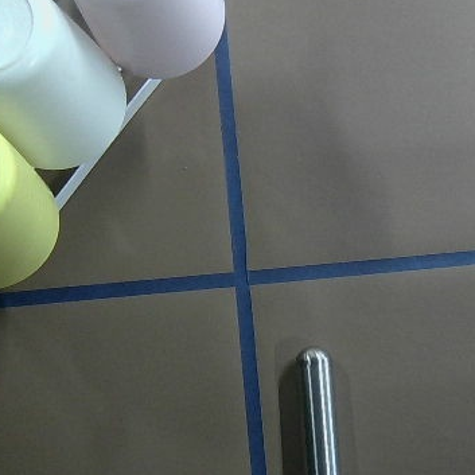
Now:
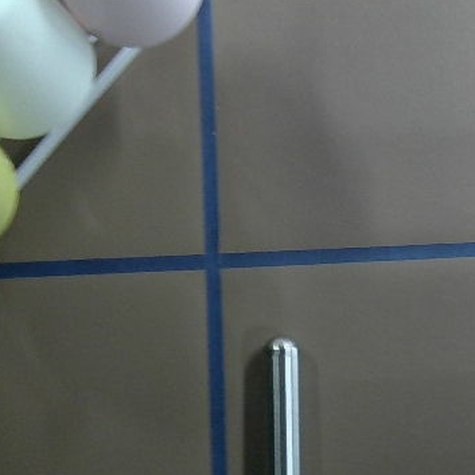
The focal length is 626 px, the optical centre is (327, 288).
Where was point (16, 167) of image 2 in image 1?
[55, 196]
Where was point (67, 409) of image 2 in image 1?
[109, 428]
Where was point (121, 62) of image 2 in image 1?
[146, 93]
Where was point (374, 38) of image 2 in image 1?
[385, 58]
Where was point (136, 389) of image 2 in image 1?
[174, 405]
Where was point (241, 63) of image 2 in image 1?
[259, 89]
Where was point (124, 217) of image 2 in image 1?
[155, 240]
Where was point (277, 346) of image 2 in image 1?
[309, 357]
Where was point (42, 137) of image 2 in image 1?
[77, 167]
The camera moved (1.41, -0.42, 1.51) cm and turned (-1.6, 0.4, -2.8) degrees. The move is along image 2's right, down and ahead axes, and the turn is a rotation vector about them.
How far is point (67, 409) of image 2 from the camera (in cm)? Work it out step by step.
In image 1: (109, 428)
Lens distortion: small
With the camera's turn undone = (109, 428) rotated by (1.6, -0.4, 2.8) degrees = (99, 399)
Parallax in x = 99 - 67 = 32 px
Pixels from centre = 99 - 327 = -228 px
Depth = (focal length × move right - pixels from centre × move ahead) / parallax = (626 × 1.41 - (-228) × 1.51) / 32 = (882.66 - (-344.28)) / 32 = 1226.94 / 32 = 38.3 cm
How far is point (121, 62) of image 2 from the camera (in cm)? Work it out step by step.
In image 1: (146, 93)
Lens distortion: small
With the camera's turn undone = (146, 93) rotated by (1.6, -0.4, 2.8) degrees = (150, 64)
Parallax in x = 150 - 121 = 29 px
Pixels from centre = 150 - 327 = -177 px
Depth = (focal length × move right - pixels from centre × move ahead) / parallax = (626 × 1.41 - (-177) × 1.51) / 29 = (882.66 - (-267.27)) / 29 = 1149.93 / 29 = 39.7 cm
